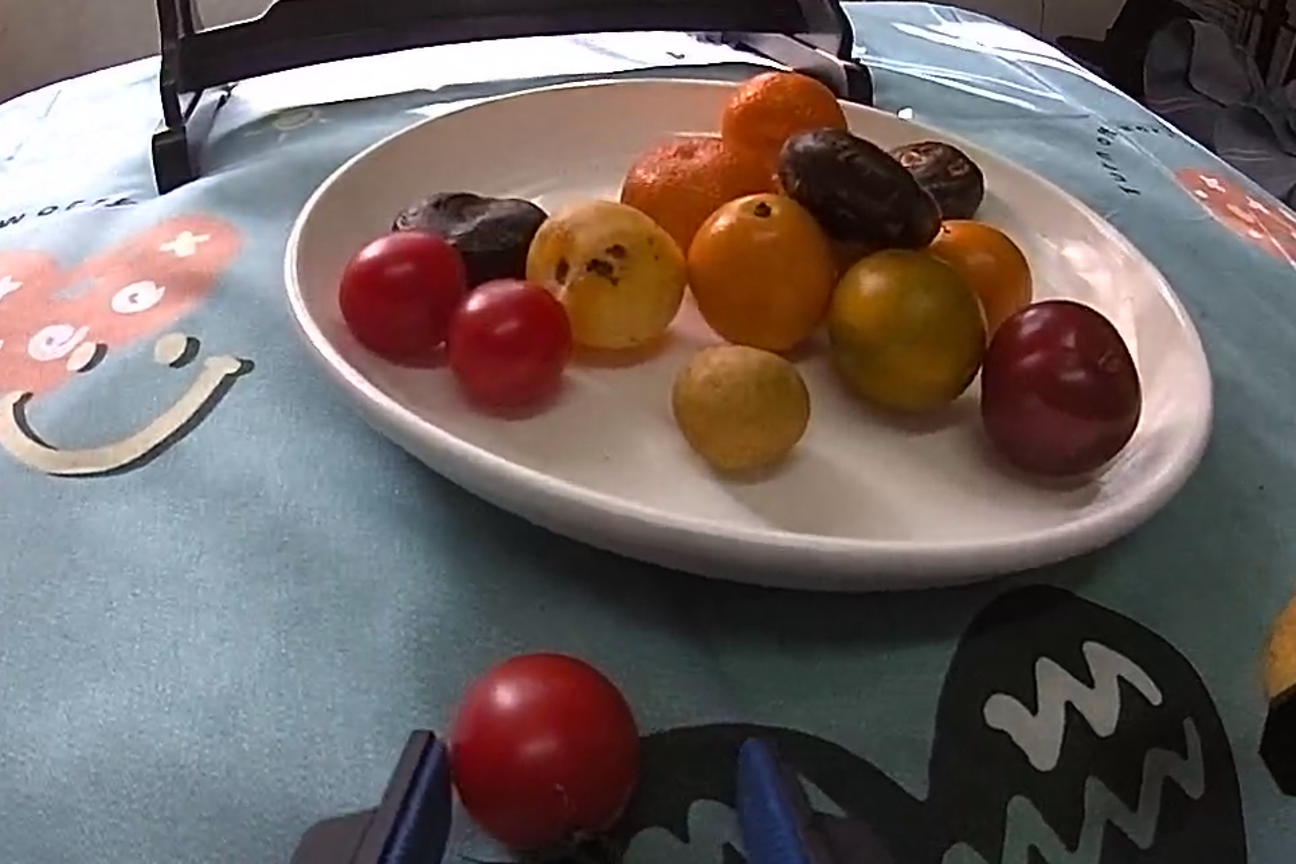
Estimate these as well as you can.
Sliding the orange fruit at column 759, row 260 away from the red tomato at column 541, row 739? Push it right or left, as the camera sees it?
Right
From the camera's view, to catch the red tomato at column 541, row 739 before it topples sideways into the orange fruit at column 759, row 260, put the support on its right or left side?
Right
Would a depth camera at this viewpoint give the red tomato at column 541, row 739 a greater depth reading than the orange fruit at column 759, row 260?
No
